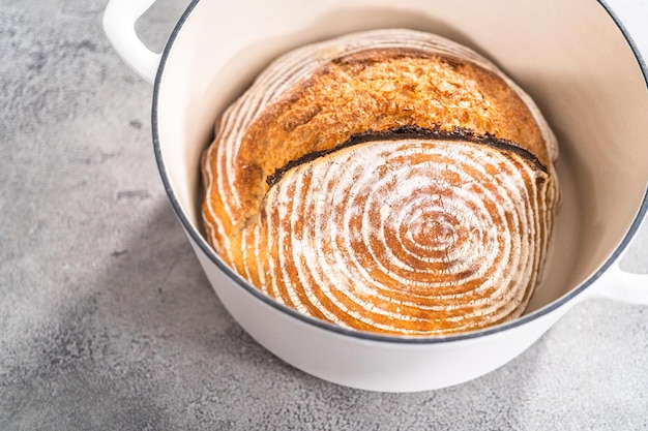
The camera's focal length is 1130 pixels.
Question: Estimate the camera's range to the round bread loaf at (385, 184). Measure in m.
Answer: 0.65

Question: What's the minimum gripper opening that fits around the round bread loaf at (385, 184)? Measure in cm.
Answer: 20

